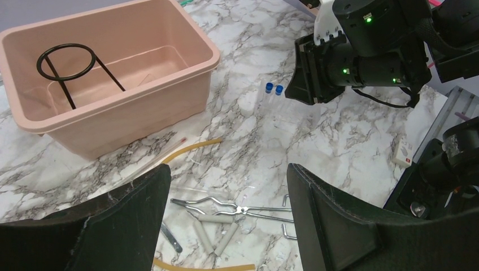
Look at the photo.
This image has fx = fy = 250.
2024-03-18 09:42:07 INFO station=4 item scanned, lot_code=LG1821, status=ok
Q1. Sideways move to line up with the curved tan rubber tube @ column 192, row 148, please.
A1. 8.4 cm to the left

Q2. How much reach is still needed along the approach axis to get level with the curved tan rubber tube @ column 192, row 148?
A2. 20.2 cm

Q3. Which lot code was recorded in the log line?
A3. The recorded lot code was LG1821.

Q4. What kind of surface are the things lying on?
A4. They are lying on a white and grey marble-patterned surface.

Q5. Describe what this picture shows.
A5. A robot's dark gripper fingers are over a marble-patterned tabletop with metal tools, tan tubes and a pink bin on it, while a black robot arm reaches in from the right.

